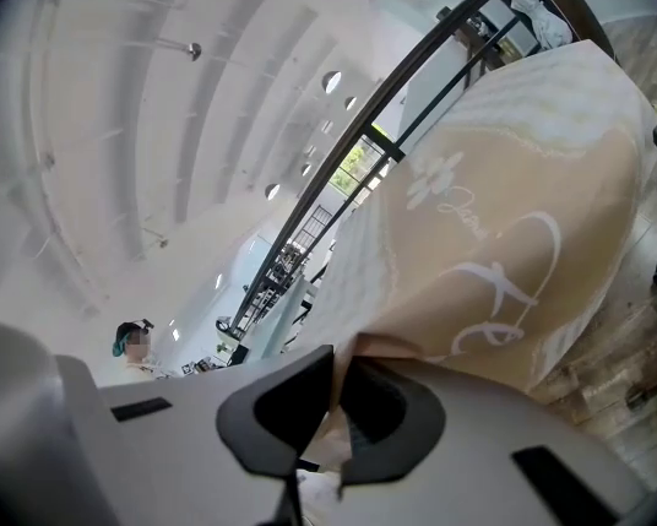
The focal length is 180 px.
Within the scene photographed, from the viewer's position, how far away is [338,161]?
718mm

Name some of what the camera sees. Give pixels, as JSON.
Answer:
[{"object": "tablecloth", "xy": [515, 226]}]

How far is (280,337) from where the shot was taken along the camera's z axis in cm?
84.8

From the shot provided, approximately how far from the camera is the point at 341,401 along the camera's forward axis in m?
0.10

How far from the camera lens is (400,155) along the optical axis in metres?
0.68
